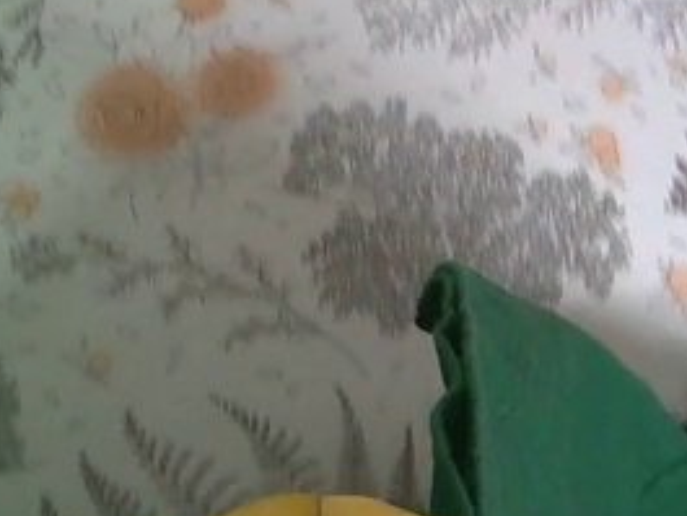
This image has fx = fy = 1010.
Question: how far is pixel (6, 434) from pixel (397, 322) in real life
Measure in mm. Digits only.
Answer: 139

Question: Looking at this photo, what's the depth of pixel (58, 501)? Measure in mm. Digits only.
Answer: 335

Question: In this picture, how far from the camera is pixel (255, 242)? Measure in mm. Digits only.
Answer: 365

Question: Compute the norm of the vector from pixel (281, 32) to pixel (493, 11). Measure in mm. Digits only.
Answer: 86

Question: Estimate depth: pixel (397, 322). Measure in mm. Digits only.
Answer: 364

